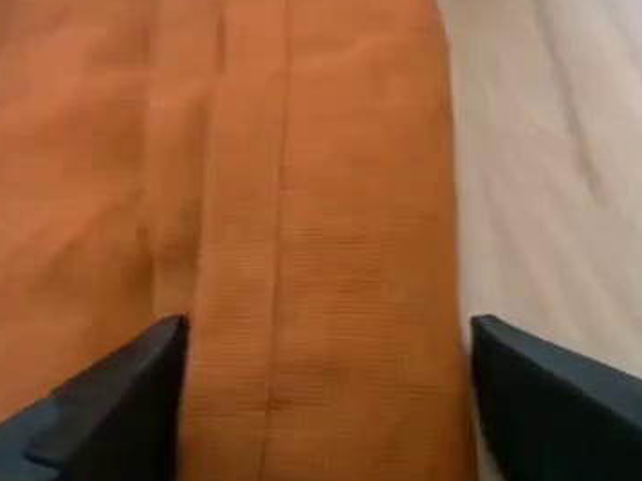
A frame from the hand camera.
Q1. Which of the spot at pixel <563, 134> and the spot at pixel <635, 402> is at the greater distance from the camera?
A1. My answer is the spot at pixel <563, 134>.

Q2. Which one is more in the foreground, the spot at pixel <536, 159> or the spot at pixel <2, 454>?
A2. Looks like the spot at pixel <2, 454>.

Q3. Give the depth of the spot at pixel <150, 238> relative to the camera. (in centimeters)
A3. It's about 12cm away.

